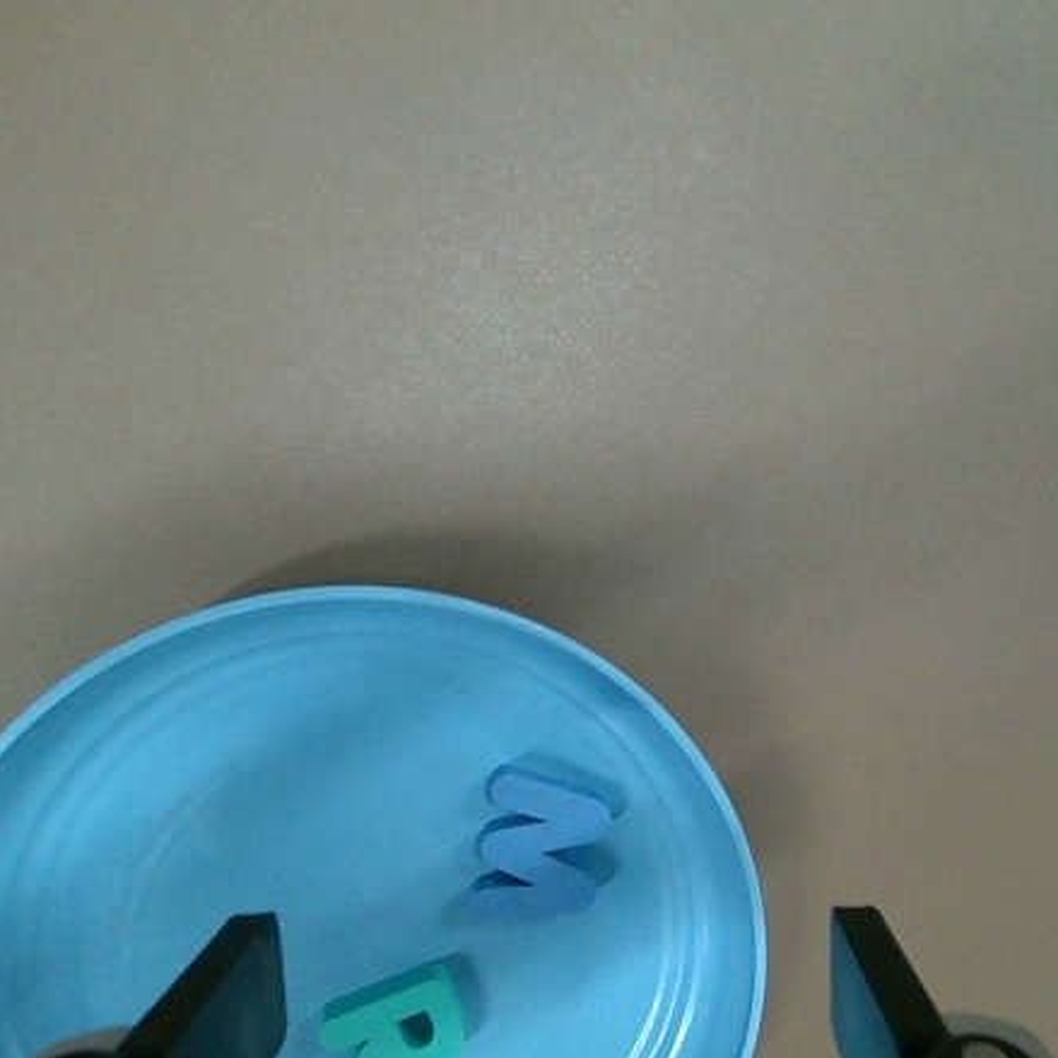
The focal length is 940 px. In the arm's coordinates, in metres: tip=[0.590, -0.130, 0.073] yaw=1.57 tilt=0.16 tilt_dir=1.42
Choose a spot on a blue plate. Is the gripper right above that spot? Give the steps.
Blue plate: at (280, 753)
Where the gripper would land: (530, 785)
Offset right in the picture ~ -0.060 m
Offset up in the picture ~ 0.011 m
Picture right, in the arm's axes = (cos(yaw), sin(yaw)) = (cos(1.57), sin(1.57)) = (0.001, 1.000)
Picture up, in the arm's axes = (-sin(yaw), cos(yaw)) = (-1.000, 0.001)
Move = offset right * picture right + offset up * picture up = -0.060 * (0.001, 1.000) + 0.011 * (-1.000, 0.001) = (-0.011, -0.060) m
New position = tip + move = (0.590, -0.130) + (-0.011, -0.060) = (0.579, -0.190) m
Distance to move = sqrt((-0.011)**2 + (-0.060)**2) = 0.061 m
Lined up (within 0.02 m)? 0.061 >= 0.02, so no
